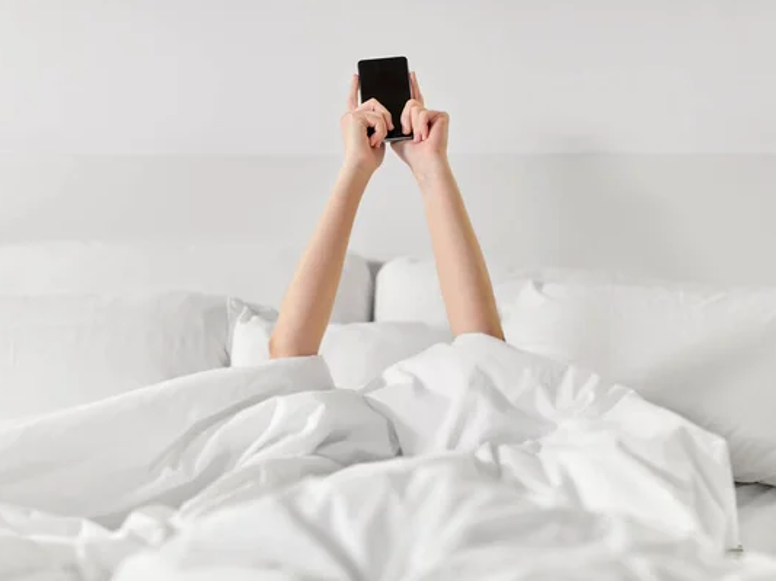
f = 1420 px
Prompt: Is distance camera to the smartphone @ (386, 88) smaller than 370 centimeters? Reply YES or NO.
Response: YES.

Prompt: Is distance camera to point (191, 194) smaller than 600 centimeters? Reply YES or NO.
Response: YES.

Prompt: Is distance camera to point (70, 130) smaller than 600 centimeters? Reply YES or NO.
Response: YES.

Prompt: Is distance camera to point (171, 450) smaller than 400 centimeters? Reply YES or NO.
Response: YES.

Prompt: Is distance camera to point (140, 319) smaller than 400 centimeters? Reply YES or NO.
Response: YES.

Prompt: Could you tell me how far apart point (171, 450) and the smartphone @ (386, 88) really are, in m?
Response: 0.760 meters.

